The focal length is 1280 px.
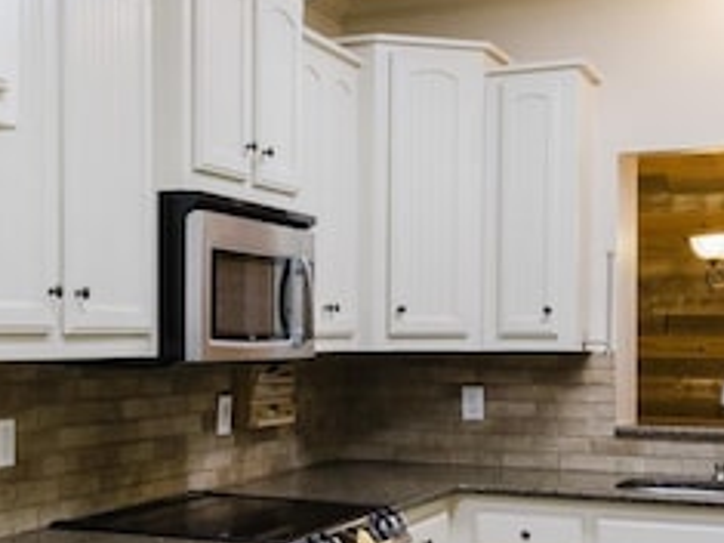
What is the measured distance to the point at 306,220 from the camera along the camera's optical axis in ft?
11.9

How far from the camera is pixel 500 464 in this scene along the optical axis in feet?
15.8

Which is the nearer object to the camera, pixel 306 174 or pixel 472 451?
pixel 306 174

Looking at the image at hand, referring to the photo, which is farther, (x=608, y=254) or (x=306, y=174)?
(x=608, y=254)

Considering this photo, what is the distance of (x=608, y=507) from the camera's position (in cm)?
412

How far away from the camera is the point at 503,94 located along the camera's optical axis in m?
4.57

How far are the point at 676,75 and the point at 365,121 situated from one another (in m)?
1.15

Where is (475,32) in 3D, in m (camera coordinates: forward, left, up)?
(5.01, -0.41, 0.89)

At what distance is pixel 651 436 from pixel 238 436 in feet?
4.93

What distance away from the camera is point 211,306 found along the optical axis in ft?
9.91

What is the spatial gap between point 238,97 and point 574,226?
1.62m

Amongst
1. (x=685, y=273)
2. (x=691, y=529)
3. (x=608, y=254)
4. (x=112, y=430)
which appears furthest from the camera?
(x=685, y=273)

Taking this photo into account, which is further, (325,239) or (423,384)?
(423,384)

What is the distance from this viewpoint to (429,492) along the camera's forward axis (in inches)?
159

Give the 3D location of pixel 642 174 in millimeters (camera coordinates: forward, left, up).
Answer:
(6158, -1252, 432)

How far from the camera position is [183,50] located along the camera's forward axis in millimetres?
3022

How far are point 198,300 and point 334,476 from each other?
159 cm

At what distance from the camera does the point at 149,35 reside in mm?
2986

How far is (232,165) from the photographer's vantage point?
323 cm

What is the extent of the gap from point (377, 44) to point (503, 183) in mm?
651

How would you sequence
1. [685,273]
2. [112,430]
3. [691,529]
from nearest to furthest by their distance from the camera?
[112,430] < [691,529] < [685,273]

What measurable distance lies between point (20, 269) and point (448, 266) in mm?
2211

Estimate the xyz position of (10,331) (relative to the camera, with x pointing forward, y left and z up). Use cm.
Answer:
(244, 69, -12)
